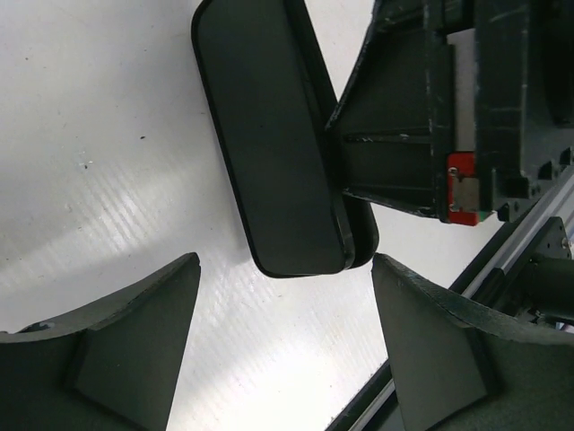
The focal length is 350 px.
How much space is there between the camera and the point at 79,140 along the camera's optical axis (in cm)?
16.8

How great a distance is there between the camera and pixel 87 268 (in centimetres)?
16.9

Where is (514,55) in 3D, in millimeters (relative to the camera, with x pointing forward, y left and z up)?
(73, -47, 35)

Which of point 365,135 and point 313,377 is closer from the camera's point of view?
point 365,135

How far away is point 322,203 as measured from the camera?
15.2 centimetres

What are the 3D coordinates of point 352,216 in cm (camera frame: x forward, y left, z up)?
(15.5, -2.8, 0.2)

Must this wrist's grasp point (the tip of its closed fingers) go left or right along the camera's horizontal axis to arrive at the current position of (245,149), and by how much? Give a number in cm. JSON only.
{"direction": "left", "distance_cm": 2.2}

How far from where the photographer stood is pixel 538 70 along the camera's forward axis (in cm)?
7.5

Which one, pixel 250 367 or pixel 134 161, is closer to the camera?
pixel 134 161

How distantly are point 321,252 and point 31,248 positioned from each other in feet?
0.432

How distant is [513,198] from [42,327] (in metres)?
0.114

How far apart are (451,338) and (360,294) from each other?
0.628 feet

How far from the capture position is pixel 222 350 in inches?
8.15

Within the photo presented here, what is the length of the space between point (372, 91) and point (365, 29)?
0.604 feet

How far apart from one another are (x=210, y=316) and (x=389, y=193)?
0.425ft

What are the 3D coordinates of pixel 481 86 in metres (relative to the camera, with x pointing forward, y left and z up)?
(0.079, -0.043, 0.030)

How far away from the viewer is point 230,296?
210mm

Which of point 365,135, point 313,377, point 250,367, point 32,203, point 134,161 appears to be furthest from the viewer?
point 313,377

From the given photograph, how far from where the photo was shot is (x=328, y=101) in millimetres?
149

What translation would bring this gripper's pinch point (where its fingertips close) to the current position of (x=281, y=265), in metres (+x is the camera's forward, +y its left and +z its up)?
(0.038, 0.003, -0.006)

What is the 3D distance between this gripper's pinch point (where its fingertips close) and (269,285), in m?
0.080

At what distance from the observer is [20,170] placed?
0.511ft

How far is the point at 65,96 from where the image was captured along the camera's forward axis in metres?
0.165

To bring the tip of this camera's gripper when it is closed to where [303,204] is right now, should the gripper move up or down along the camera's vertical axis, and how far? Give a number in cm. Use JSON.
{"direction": "up", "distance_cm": 2.5}

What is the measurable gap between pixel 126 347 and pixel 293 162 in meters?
0.103

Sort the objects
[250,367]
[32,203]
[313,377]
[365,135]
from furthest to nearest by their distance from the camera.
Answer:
[313,377] → [250,367] → [32,203] → [365,135]

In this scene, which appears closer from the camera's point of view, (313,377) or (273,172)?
(273,172)
